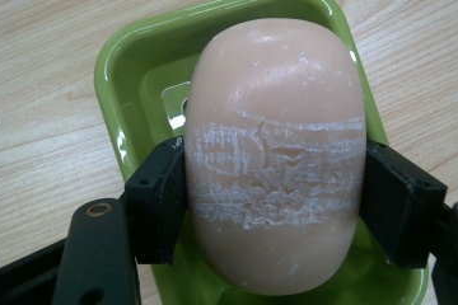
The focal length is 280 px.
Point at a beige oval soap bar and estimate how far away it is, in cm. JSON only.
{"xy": [276, 125], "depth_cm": 6.7}
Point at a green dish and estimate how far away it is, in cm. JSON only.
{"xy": [149, 55], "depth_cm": 10.4}
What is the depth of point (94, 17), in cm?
13.0
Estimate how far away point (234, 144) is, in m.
0.069
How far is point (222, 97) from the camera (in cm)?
6.8
